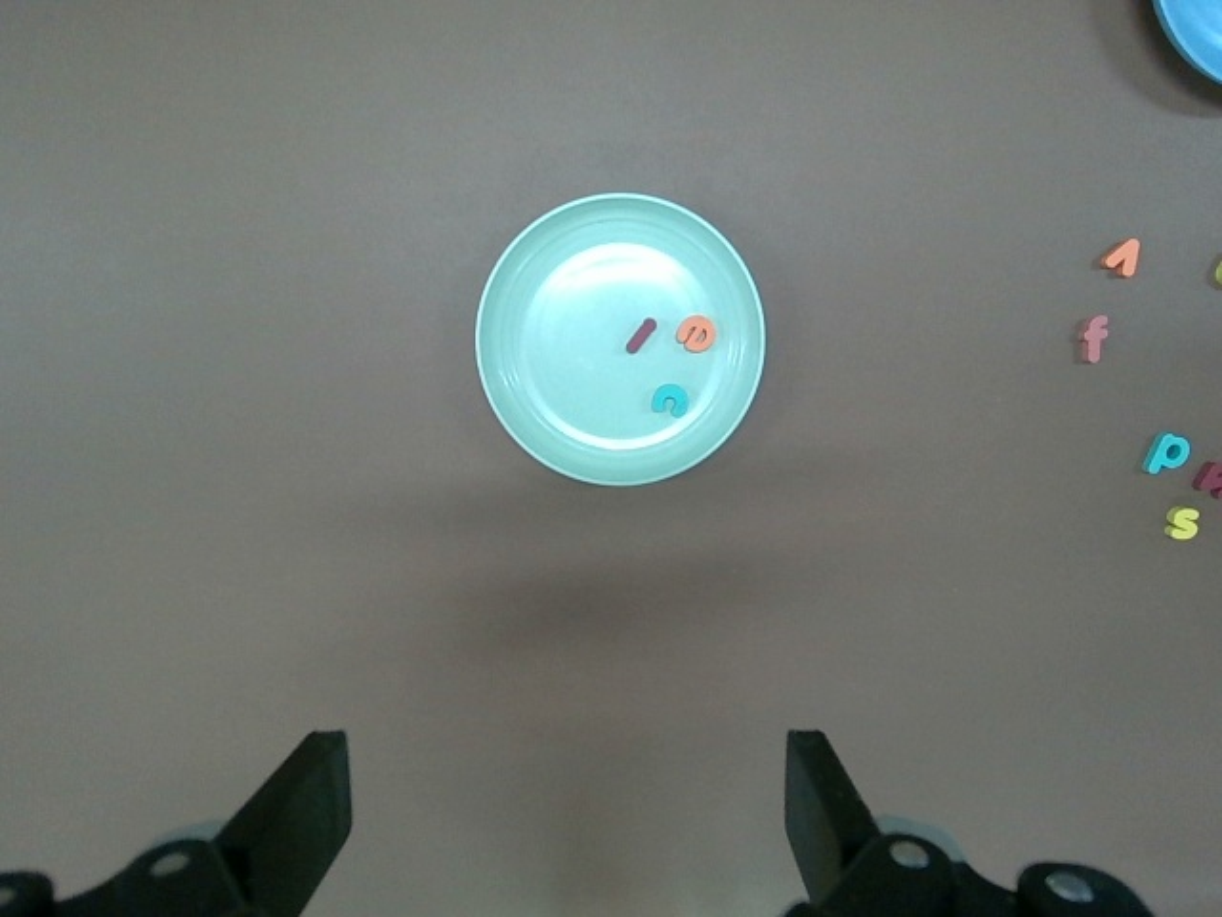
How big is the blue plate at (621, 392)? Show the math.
Actual size ~ 19.7 cm
Edges: (518, 442), (723, 236)
Size in the image = sqrt((723 - 518)**2 + (442 - 236)**2) = 291 px
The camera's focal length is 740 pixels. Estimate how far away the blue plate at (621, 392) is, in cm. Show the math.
Depth = focal length * actual size / size in the image = 740 * 19.7 / 291 = 50.1 cm
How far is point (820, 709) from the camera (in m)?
0.586
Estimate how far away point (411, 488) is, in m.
0.547
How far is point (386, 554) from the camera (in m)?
0.556
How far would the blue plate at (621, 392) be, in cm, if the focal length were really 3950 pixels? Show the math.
Depth = focal length * actual size / size in the image = 3950 * 19.7 / 291 = 267.4 cm
